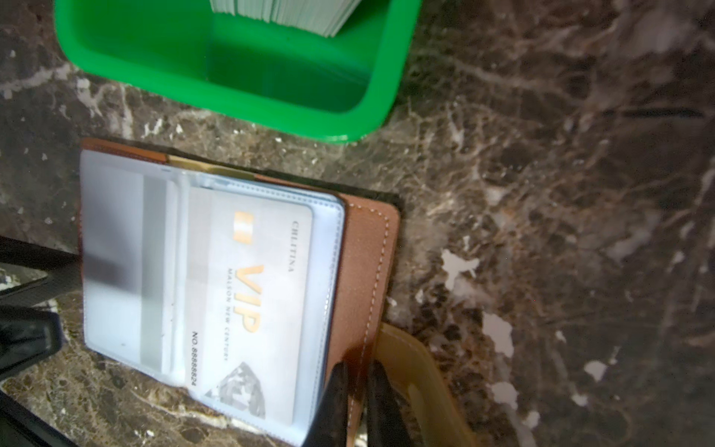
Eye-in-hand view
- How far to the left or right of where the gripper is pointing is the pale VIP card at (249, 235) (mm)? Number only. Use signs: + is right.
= -39
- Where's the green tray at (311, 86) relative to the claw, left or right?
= left
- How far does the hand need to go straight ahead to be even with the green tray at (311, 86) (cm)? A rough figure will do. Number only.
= 4
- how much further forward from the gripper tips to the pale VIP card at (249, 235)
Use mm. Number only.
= 24
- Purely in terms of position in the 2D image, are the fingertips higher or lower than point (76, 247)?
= lower
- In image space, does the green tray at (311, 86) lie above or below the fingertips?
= above
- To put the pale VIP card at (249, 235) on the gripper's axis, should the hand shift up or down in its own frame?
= up
